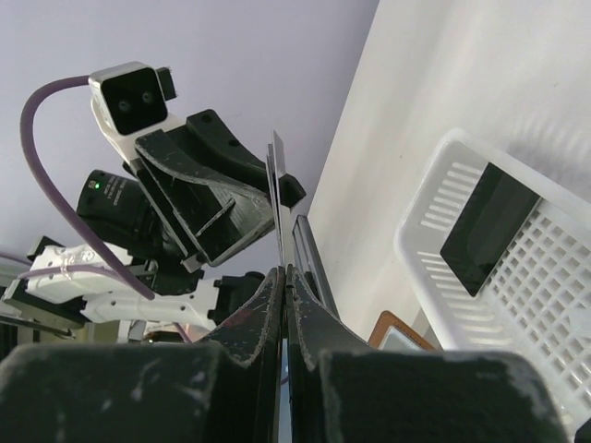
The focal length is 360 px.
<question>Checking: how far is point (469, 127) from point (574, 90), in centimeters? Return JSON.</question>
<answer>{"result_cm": 8.9}</answer>
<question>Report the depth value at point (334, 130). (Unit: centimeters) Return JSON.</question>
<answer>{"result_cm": 75.6}</answer>
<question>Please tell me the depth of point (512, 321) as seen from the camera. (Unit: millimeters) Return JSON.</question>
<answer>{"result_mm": 215}</answer>
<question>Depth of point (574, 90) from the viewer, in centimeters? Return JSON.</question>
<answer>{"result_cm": 20.9}</answer>
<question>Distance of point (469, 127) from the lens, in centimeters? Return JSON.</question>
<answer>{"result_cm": 29.6}</answer>
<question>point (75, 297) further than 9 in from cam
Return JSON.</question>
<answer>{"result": true}</answer>
